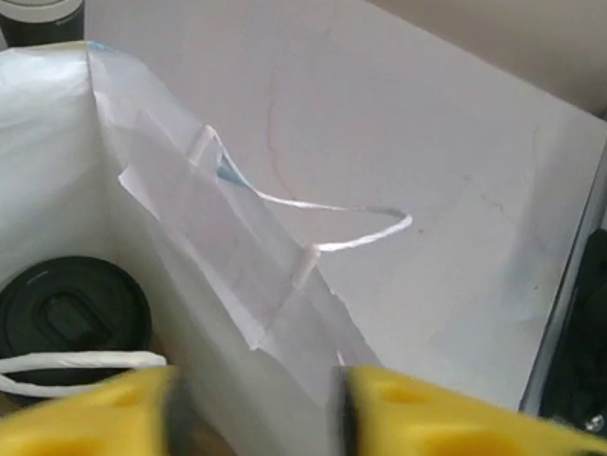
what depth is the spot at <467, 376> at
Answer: 489mm
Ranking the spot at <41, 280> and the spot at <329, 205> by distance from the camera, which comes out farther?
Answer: the spot at <329, 205>
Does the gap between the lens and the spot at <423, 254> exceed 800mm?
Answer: nope
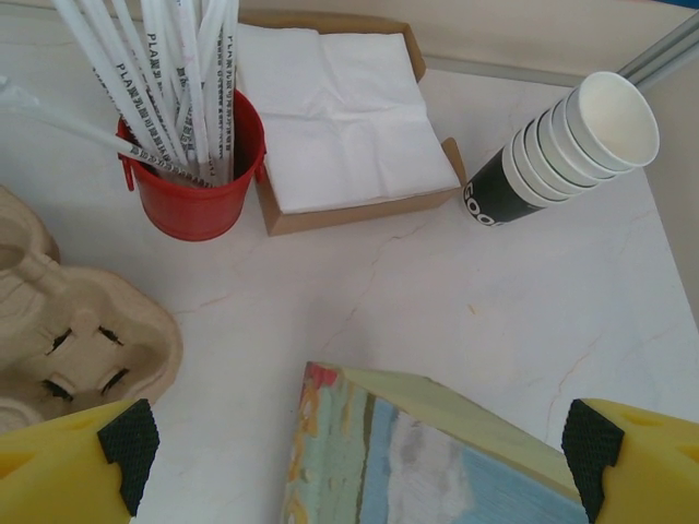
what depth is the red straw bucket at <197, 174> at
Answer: 350mm
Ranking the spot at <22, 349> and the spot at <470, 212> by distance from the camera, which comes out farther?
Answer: the spot at <470, 212>
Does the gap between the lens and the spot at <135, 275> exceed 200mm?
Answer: yep
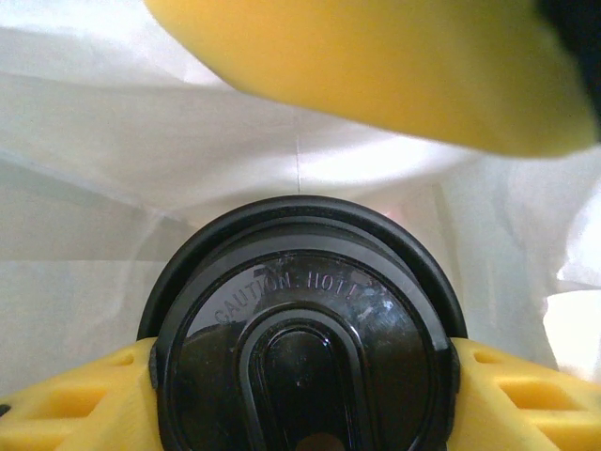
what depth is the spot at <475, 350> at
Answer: 84mm
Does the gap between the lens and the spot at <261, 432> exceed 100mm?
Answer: nope
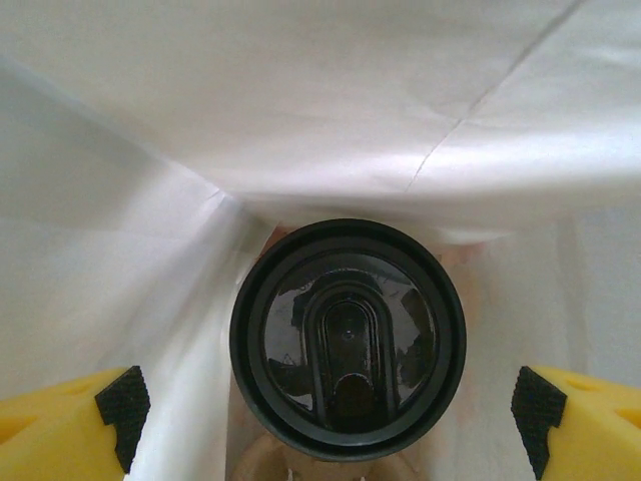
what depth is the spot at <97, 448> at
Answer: 77mm
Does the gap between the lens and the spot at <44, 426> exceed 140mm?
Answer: nope
